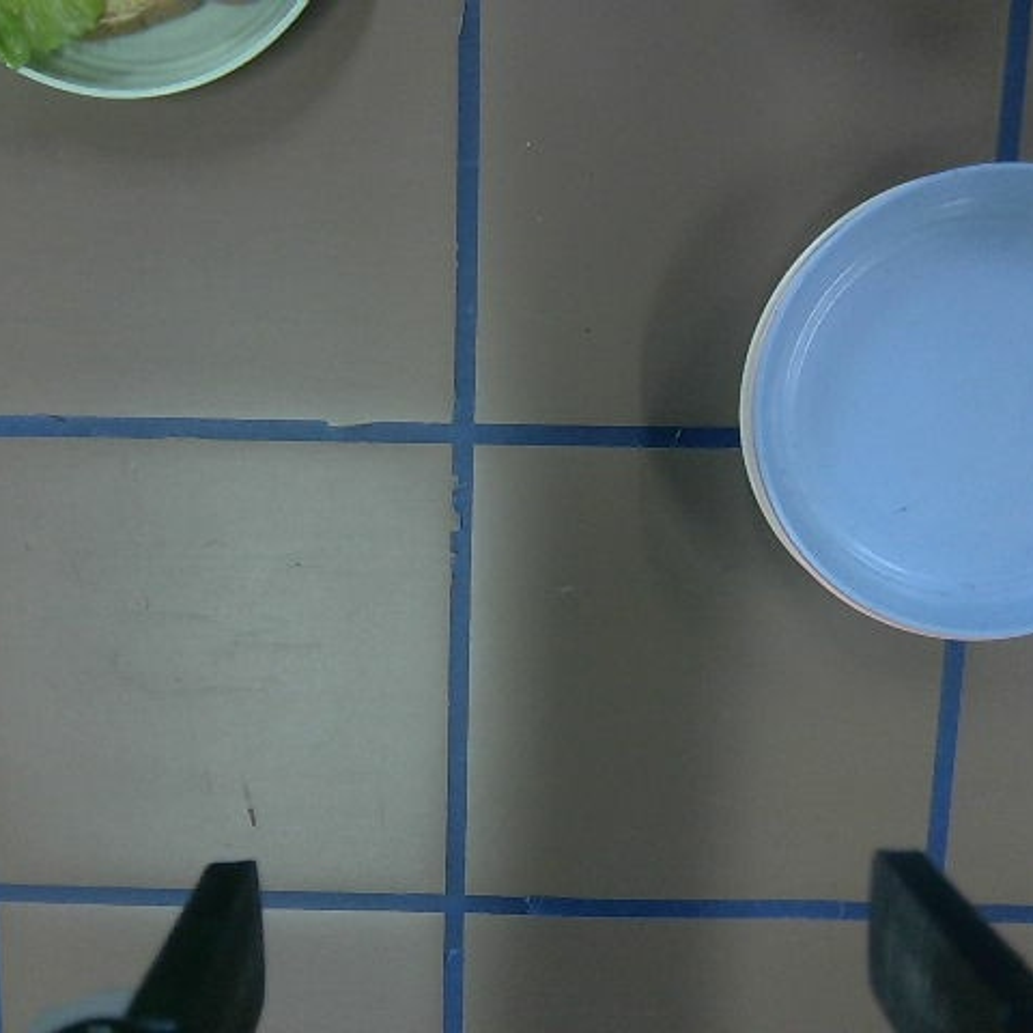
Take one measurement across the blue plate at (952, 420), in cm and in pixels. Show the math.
Physical span ≈ 20.3 cm
Opposite edges: (952, 171), (952, 635)
Span in the image = 635 - 171 = 464 px
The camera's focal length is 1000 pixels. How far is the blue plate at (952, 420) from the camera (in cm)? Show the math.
Distance = focal length · physical span / span in the image = 1000 · 20.3 / 464 = 43.8 cm
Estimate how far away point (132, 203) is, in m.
0.46
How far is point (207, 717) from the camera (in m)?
0.50
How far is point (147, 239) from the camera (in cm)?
46.1
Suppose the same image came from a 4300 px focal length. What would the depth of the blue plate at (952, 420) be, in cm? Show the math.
Distance = focal length · physical span / span in the image = 4300 · 20.3 / 464 = 188.1 cm
